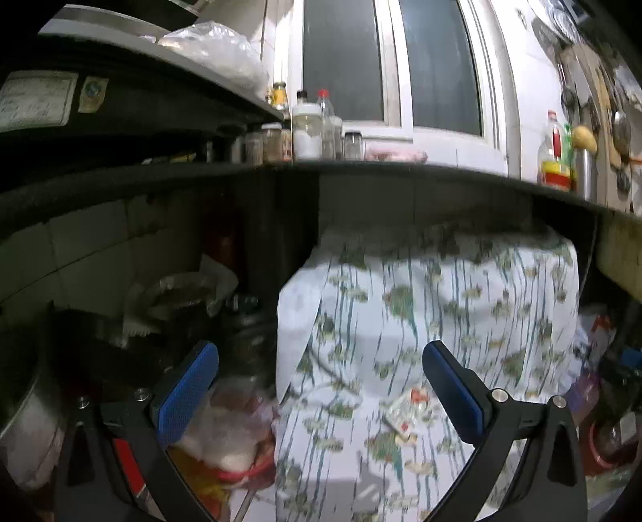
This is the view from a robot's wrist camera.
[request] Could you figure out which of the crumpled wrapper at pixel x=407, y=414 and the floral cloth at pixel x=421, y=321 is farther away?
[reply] the floral cloth
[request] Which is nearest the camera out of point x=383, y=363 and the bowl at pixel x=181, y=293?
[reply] point x=383, y=363
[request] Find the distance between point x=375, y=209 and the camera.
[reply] approximately 72.2 cm
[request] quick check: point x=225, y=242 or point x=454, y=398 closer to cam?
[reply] point x=454, y=398
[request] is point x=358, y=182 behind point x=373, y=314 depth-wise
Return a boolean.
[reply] true
